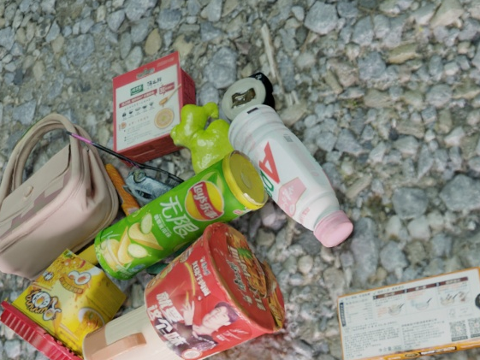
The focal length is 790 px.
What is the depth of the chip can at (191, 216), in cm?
93.2
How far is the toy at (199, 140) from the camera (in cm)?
99.4
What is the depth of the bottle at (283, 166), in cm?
91.4
